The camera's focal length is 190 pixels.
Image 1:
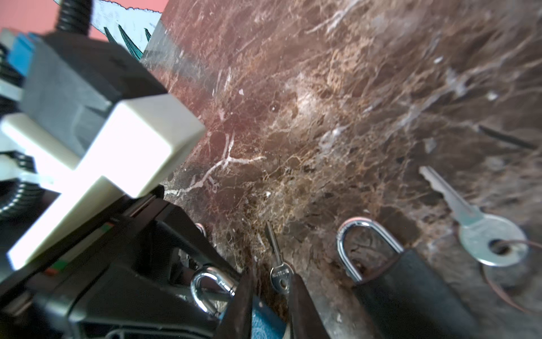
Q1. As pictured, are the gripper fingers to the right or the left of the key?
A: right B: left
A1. B

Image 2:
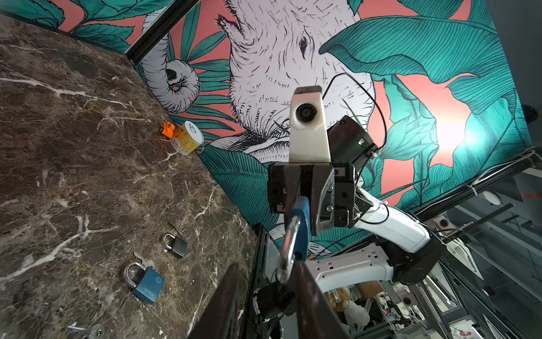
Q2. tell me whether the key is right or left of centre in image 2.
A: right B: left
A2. B

